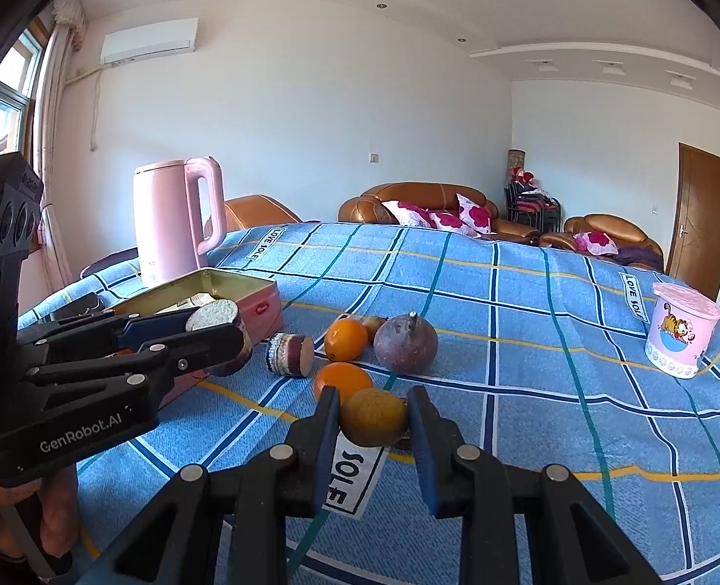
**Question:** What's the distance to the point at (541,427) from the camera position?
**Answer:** 16.0 centimeters

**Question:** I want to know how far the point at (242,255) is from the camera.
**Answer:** 51.6 centimeters

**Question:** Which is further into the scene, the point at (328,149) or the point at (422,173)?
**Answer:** the point at (422,173)

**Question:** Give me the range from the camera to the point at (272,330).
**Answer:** 29.3 centimeters

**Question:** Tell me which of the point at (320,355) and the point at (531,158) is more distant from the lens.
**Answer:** the point at (531,158)

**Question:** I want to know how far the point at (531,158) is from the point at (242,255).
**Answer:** 448.9 centimeters

